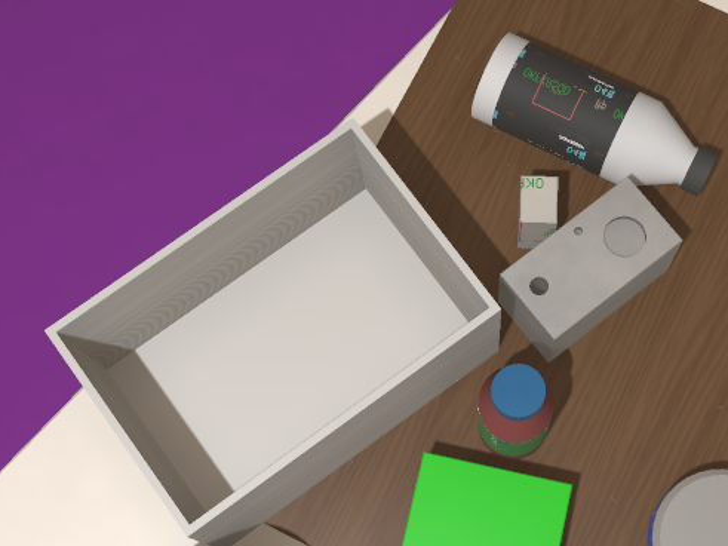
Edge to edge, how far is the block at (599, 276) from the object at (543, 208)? Roughly 0.6cm.
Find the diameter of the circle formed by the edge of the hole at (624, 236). Roughly 2.6cm.
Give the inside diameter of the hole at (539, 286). Roughly 1.1cm.
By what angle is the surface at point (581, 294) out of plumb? Roughly 90 degrees.
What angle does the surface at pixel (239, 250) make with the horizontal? Roughly 90 degrees.
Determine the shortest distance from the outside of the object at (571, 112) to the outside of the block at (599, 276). Roughly 0.8cm.
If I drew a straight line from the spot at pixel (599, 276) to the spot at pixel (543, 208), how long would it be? Roughly 5.8cm.
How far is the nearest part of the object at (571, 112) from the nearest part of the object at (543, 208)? Roughly 2.3cm.
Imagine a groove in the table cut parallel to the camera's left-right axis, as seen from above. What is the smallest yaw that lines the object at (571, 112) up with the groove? Roughly 28 degrees.
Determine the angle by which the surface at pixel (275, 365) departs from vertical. Roughly 90 degrees.
